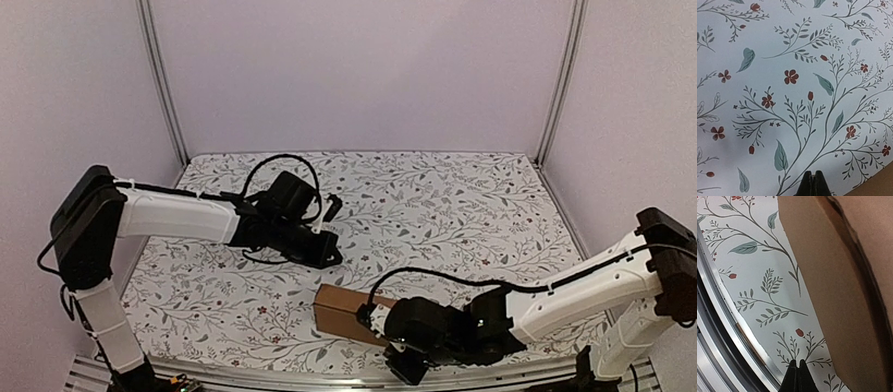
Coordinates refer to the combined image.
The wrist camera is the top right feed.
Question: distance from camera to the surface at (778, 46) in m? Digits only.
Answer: 0.172

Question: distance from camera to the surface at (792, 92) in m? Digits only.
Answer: 0.171

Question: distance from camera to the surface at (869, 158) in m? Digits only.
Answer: 0.192

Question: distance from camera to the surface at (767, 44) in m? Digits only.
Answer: 0.169

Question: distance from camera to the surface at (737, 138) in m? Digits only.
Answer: 0.148

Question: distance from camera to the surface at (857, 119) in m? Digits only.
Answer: 0.193

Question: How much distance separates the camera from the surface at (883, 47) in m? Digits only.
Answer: 0.226

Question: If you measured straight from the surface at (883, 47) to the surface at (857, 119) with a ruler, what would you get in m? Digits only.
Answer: 0.127

